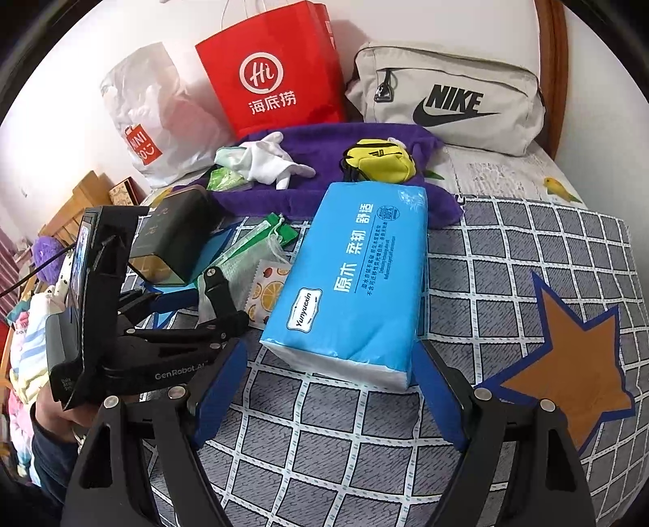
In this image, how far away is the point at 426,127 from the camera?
31.8 cm

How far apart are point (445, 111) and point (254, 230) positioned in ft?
1.08

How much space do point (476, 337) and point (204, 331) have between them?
0.658 ft

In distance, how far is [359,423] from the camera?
0.476 ft

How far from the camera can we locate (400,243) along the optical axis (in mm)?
157

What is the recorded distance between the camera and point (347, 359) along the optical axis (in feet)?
0.41

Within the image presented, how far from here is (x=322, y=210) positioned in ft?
0.65

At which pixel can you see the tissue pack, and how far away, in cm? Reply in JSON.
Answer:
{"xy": [357, 275], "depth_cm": 14.8}

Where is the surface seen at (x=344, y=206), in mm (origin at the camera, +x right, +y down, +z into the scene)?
(12, -54, 190)

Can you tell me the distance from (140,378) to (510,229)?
0.33 m

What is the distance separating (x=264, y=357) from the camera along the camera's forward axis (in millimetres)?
192

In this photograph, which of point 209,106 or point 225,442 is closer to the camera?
point 225,442

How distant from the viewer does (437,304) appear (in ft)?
0.61

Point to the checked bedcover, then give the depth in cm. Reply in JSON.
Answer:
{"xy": [507, 250], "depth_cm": 19.5}

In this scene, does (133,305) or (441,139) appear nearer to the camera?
(133,305)

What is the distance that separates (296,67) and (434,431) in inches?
19.44

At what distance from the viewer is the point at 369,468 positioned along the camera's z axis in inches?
4.91

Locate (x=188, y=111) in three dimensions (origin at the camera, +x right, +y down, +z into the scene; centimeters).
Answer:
(-28.2, -32.8, 35.8)

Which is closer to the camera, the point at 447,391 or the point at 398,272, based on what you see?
the point at 447,391
